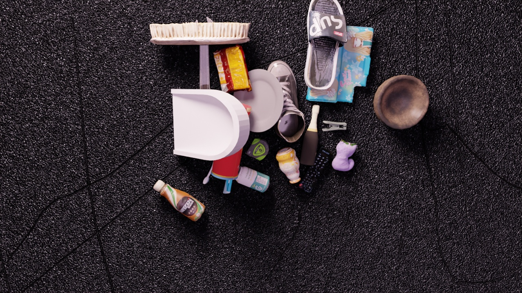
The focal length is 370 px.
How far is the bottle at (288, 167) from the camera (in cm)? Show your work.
Edge pixels: (283, 148), (296, 183)
True span ≈ 11.4 cm
Apparent span = √((296 - 283)² + (183 - 148)²) = 37 px
Distance from the camera = focal length × true span / apparent span = 370 × 11.4 / 37 = 114.0 cm
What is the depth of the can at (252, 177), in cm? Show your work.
Edge pixels: (238, 173), (269, 185)
True span ≈ 10.1 cm
Apparent span = √((269 - 238)² + (185 - 173)²) = 33 px
Distance from the camera = focal length × true span / apparent span = 370 × 10.1 / 33 = 113.2 cm
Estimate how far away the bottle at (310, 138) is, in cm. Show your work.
Edge pixels: (317, 104), (306, 165)
True span ≈ 18.9 cm
Apparent span = √((317 - 306)² + (165 - 104)²) = 62 px
Distance from the camera = focal length × true span / apparent span = 370 × 18.9 / 62 = 112.8 cm
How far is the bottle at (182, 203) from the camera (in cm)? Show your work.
Edge pixels: (154, 184), (201, 215)
True span ≈ 17.2 cm
Apparent span = √((201 - 154)² + (215 - 184)²) = 56 px
Distance from the camera = focal length × true span / apparent span = 370 × 17.2 / 56 = 113.6 cm
